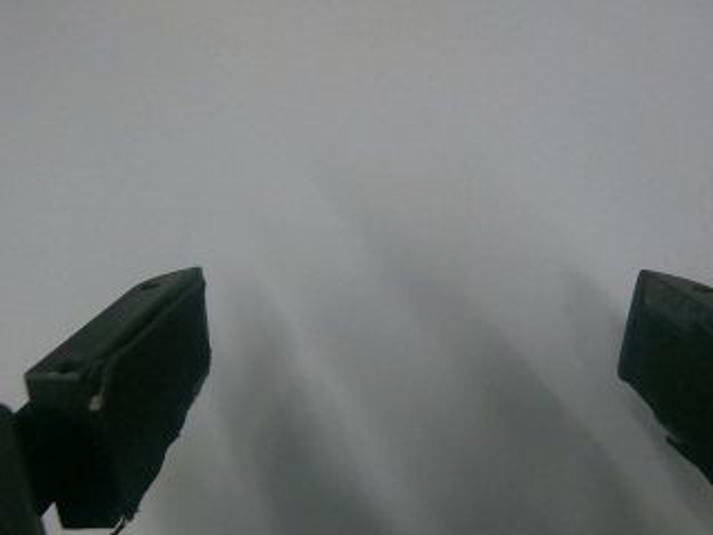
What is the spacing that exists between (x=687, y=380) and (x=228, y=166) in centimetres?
13.4

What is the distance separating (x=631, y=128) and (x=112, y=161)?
0.560 feet

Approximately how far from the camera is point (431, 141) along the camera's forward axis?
15.7 centimetres

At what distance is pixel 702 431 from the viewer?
0.072 meters

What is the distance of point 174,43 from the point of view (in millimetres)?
189

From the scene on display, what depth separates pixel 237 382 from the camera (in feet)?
0.397

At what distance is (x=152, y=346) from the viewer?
7.1 cm

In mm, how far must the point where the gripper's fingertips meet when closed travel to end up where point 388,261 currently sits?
25

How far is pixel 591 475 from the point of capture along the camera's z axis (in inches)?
4.17

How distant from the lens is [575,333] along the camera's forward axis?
12.2cm

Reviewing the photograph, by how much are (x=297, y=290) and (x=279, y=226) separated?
0.074 ft

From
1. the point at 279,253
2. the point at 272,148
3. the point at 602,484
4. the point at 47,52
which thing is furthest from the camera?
the point at 47,52

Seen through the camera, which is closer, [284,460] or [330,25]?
[284,460]

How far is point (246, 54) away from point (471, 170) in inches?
3.86

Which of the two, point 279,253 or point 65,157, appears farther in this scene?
point 65,157

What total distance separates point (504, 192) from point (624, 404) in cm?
6.7

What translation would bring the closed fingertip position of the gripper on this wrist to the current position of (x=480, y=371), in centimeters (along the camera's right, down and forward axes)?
(2.0, 1.9, 0.7)

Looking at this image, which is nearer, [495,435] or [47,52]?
[495,435]

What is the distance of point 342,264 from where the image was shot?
13.6 cm

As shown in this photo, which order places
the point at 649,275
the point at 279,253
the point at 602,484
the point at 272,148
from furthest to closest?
the point at 272,148 > the point at 279,253 > the point at 602,484 > the point at 649,275

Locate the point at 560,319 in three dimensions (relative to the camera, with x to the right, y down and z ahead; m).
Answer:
(0.053, 0.014, 0.125)

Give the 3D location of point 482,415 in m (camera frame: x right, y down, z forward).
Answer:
(0.030, 0.035, 0.114)

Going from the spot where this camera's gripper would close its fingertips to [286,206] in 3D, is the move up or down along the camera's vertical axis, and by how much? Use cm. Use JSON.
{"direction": "up", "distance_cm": 2.5}

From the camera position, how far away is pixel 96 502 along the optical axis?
63 mm

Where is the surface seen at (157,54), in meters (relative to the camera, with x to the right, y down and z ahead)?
(-0.076, -0.082, 0.186)

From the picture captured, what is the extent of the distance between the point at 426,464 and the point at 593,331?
0.055 m

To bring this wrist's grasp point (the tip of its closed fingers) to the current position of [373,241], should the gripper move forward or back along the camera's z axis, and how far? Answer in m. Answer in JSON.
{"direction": "forward", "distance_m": 0.027}
